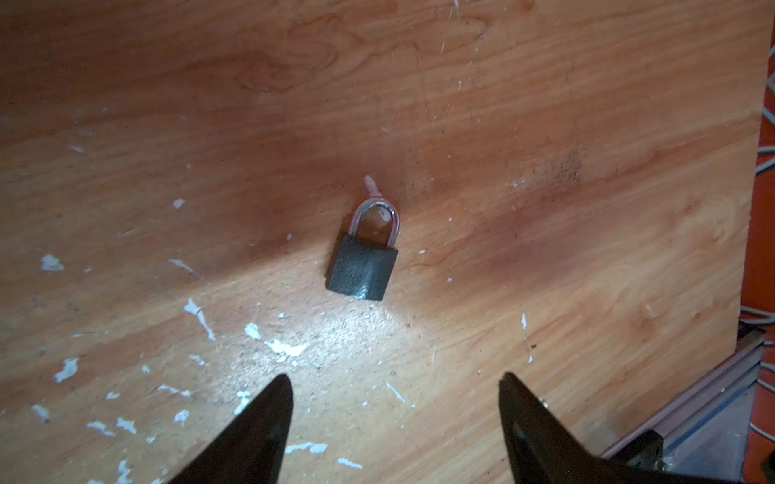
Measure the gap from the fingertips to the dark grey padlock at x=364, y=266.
The distance from the fingertips to the dark grey padlock at x=364, y=266 is 5.9 cm.
